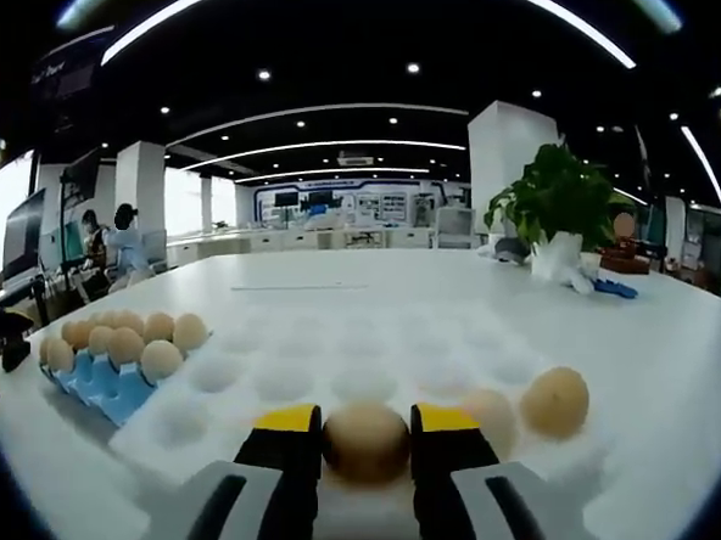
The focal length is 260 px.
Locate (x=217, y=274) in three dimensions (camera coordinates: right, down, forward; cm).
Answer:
(-43.7, 0.7, 70.0)

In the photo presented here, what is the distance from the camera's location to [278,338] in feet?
0.749

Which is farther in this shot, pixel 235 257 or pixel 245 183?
pixel 245 183

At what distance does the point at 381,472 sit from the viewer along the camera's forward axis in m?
0.077

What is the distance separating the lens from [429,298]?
1.421 ft

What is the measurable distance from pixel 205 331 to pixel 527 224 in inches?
25.07

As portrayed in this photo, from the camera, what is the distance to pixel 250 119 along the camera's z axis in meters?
3.587

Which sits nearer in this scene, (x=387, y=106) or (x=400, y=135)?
(x=387, y=106)

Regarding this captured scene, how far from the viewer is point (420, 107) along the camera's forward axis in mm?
3490

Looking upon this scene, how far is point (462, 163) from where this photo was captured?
5510 mm

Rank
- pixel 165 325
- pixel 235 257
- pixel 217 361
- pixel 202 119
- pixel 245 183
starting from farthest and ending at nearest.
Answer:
1. pixel 245 183
2. pixel 202 119
3. pixel 235 257
4. pixel 165 325
5. pixel 217 361

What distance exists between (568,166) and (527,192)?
13.2 cm

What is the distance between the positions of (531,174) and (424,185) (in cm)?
577.7

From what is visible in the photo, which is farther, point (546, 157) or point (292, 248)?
point (292, 248)

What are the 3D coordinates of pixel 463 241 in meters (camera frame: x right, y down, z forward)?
(1.203, -0.347, 2.843)

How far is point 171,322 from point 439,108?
449.5 cm

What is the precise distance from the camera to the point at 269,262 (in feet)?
2.927

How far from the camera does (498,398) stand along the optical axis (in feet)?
0.339

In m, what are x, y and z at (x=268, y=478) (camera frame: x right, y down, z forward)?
(-0.025, 0.054, 0.047)

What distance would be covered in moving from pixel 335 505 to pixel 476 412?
0.076 metres

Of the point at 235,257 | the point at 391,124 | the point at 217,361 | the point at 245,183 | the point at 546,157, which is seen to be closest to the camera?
the point at 217,361

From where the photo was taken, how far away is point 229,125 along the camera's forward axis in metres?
3.648

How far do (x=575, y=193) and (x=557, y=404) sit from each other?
1.801 feet
